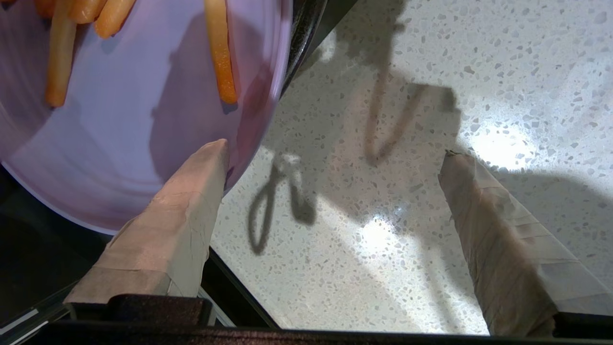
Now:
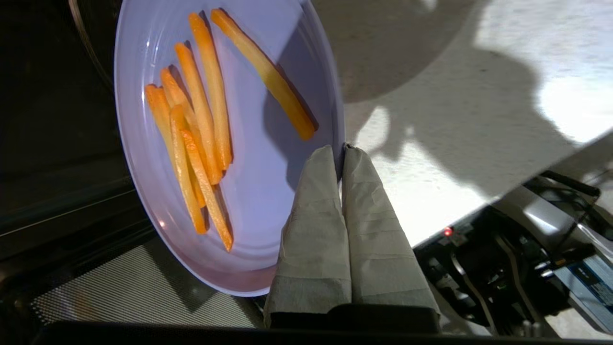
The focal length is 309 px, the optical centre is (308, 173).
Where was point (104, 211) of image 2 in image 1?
out of view
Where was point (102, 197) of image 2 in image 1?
out of view
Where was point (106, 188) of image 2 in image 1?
out of view
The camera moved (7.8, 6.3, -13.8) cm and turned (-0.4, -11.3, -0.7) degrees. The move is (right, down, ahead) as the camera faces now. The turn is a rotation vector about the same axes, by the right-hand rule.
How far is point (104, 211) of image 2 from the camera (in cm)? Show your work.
In image 1: out of view, so can't triangulate
Depth by eye ≈ 30.9 cm
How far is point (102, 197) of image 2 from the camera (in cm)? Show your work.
In image 1: out of view, so can't triangulate
Depth by eye ≈ 31.1 cm
